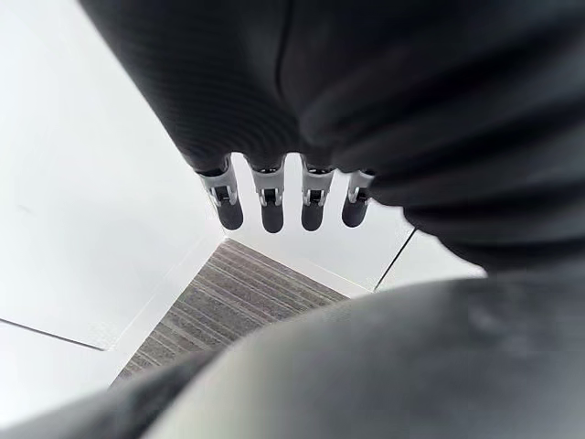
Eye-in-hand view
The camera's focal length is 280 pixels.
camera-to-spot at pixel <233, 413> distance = 85 mm.
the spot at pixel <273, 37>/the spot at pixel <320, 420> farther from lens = The spot at pixel <320, 420>.
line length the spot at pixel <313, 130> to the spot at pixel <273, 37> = 22 mm.
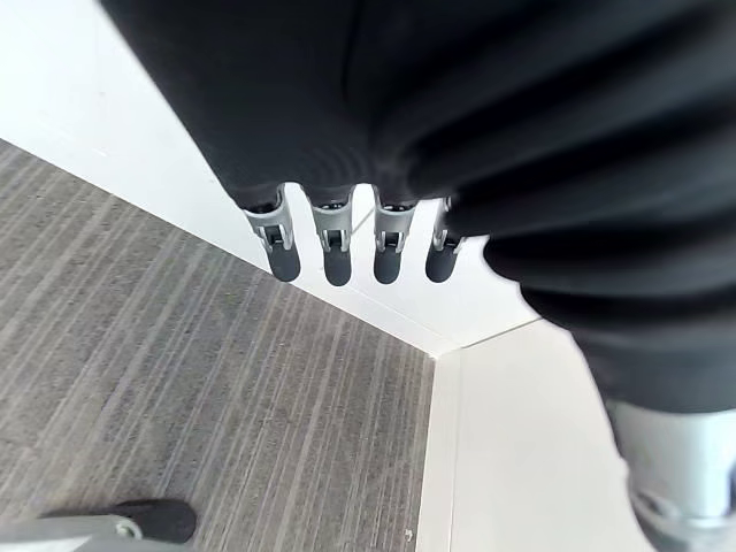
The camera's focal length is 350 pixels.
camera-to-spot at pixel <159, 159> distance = 559 mm.
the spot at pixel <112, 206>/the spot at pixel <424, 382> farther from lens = The spot at pixel <424, 382>.
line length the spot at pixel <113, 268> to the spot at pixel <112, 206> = 118 mm.
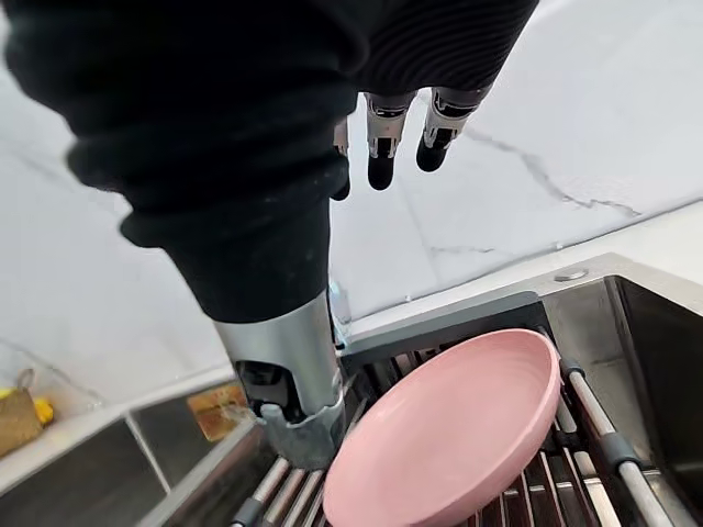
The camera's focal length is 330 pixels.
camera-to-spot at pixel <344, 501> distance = 251 mm.
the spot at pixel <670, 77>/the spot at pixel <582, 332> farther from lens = The spot at pixel <670, 77>.
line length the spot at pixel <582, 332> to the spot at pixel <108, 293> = 785 mm.
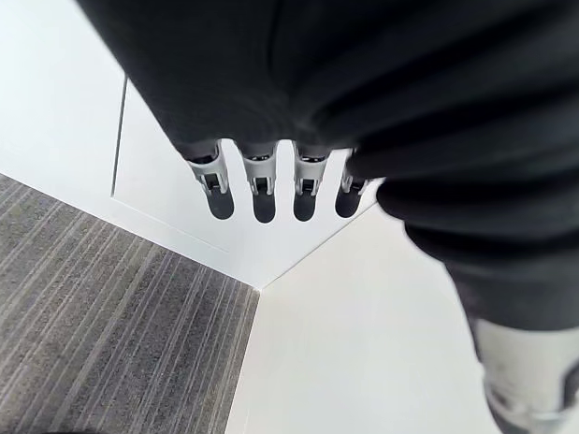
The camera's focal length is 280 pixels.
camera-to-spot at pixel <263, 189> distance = 167 mm.
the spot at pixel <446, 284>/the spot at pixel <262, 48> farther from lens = The spot at pixel <446, 284>.
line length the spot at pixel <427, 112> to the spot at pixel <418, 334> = 301 mm.
